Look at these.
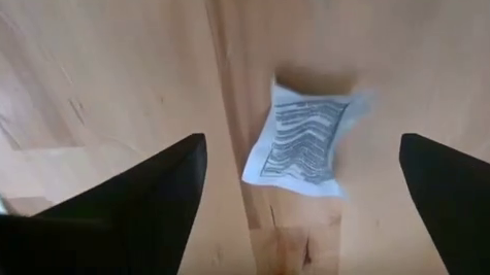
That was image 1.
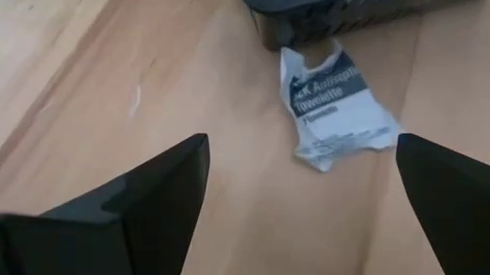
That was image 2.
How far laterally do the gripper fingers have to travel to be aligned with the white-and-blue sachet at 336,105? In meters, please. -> 0.014 m to the right
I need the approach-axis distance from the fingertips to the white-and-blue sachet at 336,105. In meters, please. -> 0.028 m
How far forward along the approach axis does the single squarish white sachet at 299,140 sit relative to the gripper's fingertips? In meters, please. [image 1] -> 0.019 m
